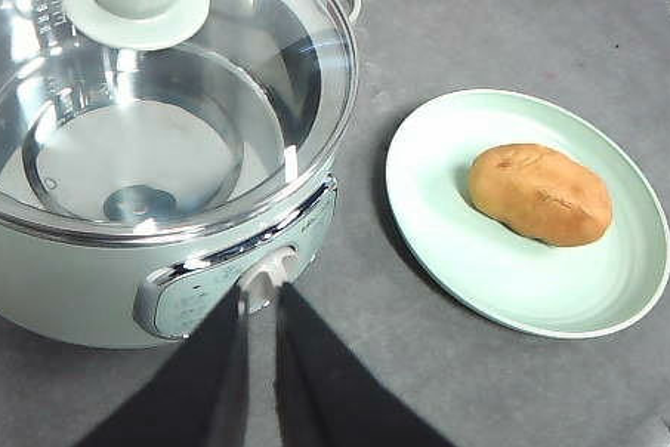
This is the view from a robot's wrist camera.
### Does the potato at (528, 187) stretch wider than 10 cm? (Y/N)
N

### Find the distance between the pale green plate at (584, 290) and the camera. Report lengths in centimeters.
45.9

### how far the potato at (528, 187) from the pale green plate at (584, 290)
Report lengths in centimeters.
8.3

